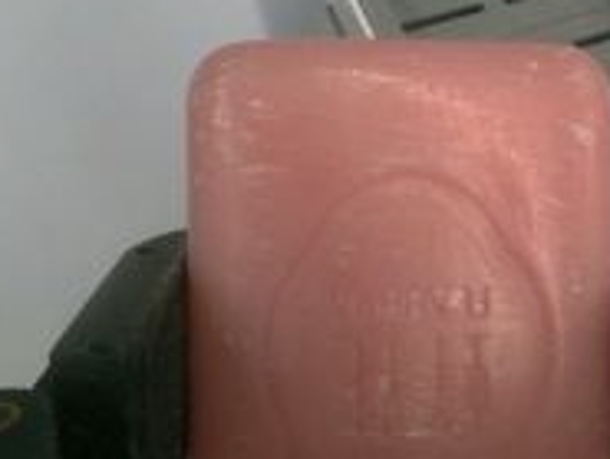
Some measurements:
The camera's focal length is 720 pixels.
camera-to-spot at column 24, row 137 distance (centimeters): 21.0
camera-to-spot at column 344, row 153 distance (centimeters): 7.2
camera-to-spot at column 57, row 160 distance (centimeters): 20.7
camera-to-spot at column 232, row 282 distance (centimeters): 7.3
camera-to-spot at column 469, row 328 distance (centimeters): 7.0
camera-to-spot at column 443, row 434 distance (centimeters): 6.9
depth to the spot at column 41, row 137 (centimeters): 21.0
